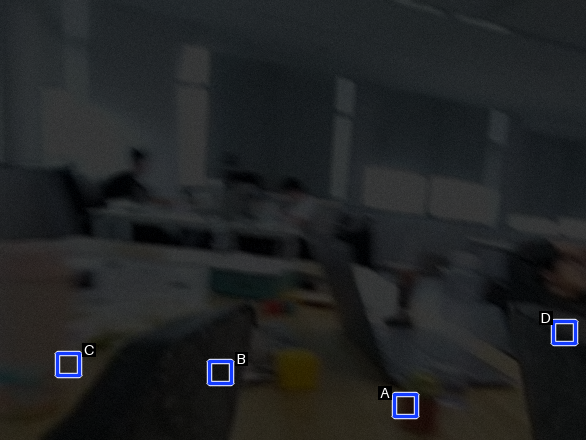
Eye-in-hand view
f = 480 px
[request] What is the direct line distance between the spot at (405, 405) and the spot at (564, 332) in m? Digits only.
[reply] 0.507
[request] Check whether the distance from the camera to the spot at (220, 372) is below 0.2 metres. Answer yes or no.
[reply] yes
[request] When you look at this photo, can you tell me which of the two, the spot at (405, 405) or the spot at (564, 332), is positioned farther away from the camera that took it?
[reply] spot at (405, 405)
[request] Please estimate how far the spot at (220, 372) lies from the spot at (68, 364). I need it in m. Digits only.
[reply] 0.523
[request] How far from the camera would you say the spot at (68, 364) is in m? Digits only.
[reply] 0.542
